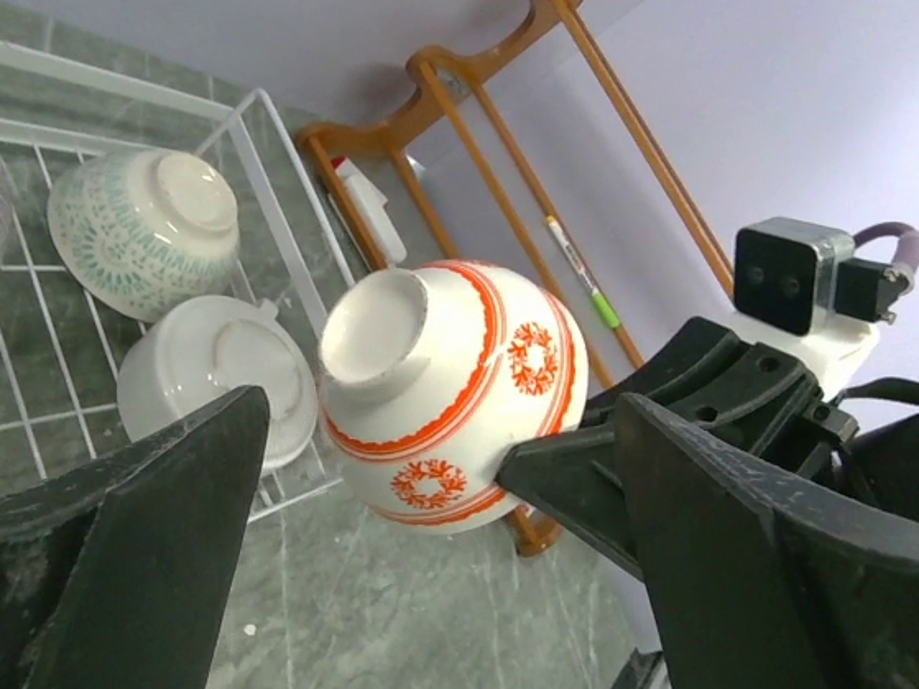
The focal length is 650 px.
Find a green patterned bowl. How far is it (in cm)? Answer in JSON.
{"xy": [142, 221], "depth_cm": 34.9}
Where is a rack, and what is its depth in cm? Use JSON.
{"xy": [25, 443], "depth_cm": 33.9}
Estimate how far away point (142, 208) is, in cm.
35.0
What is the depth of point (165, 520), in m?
0.097
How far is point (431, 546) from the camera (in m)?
0.549
